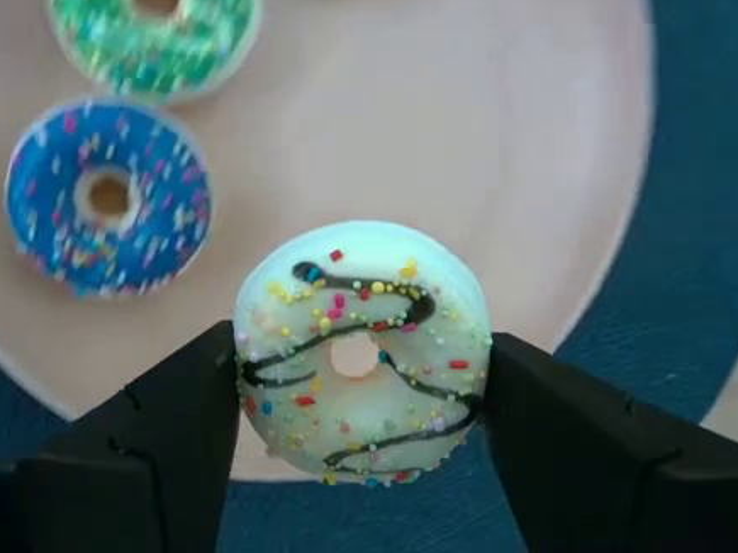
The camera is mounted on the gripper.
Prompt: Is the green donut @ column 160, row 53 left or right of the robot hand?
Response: The side of the gripper that the green donut @ column 160, row 53 is on is the left.

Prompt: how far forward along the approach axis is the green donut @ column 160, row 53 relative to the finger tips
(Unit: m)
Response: Only counting the approach direction, the green donut @ column 160, row 53 is forward of the fingertip plane by 0.035 m.

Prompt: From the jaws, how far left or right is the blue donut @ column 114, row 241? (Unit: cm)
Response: The left/right displacement of the blue donut @ column 114, row 241 relative to the tool tip is 5.8 cm left.

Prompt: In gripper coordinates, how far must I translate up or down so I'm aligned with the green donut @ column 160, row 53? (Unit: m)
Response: The gripper's vertical error to the green donut @ column 160, row 53, expressed in its own frame, is 0.056 m up.

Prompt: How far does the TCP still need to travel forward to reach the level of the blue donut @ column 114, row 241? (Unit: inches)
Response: Projected onto the approach axis, the distance from the fingertips to the blue donut @ column 114, row 241 comes to 1.1 in.

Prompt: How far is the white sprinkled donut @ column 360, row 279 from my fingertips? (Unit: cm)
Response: The white sprinkled donut @ column 360, row 279 is located 3.0 cm from the end effector's fingertips.

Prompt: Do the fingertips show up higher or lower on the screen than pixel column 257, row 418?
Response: The fingertips are higher in the image.

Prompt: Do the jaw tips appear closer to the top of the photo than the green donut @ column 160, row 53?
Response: No.

